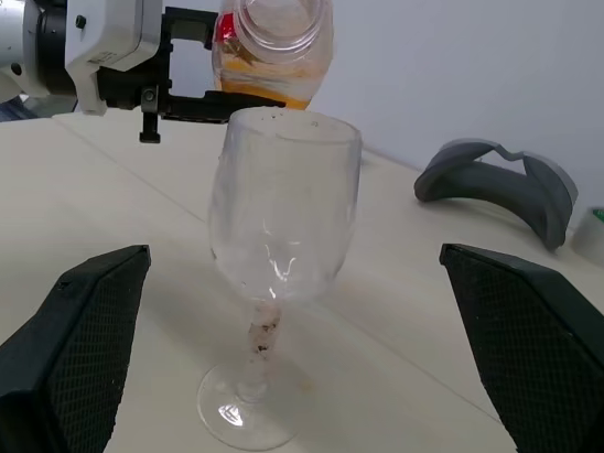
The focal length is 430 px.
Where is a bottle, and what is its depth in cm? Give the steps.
Pixel: (273, 33)
Endpoints: (218, 16), (332, 45)
Span in pixels = sqrt((332 - 218)^2 + (45 - 16)^2) = 118 px
Physical span: about 6.0 cm
Depth = focal length * physical span / span in pixels = 430 * 6.0 / 118 = 21.9 cm
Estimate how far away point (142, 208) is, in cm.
45.8
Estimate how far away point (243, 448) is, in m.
0.24
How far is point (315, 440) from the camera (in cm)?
24.7
